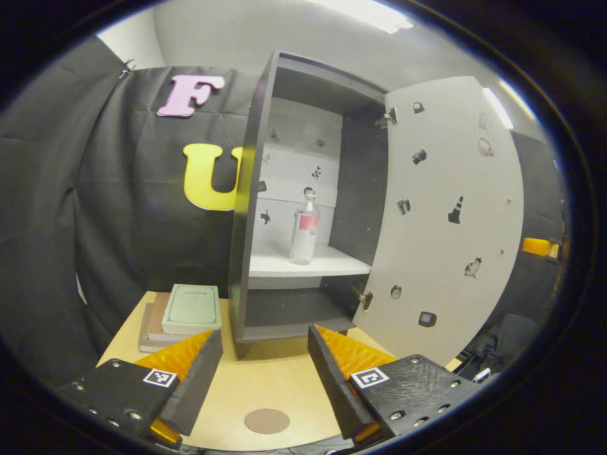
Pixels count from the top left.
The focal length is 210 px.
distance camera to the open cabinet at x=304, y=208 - 0.541 metres
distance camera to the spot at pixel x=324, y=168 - 0.815 metres
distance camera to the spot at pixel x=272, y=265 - 0.496 metres
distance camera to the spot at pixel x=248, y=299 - 0.671 metres
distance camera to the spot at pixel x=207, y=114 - 0.774 metres
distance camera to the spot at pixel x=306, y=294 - 0.799 metres
